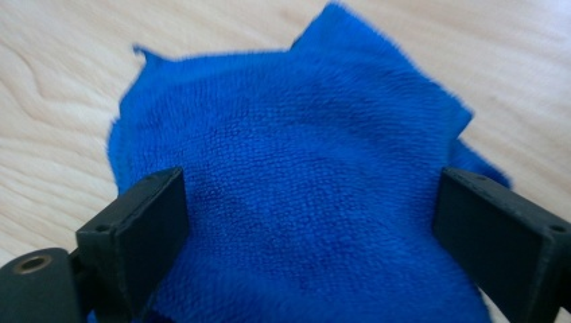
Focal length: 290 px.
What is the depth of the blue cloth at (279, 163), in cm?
10.9
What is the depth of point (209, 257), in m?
0.088
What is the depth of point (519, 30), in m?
0.160
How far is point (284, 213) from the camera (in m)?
0.091
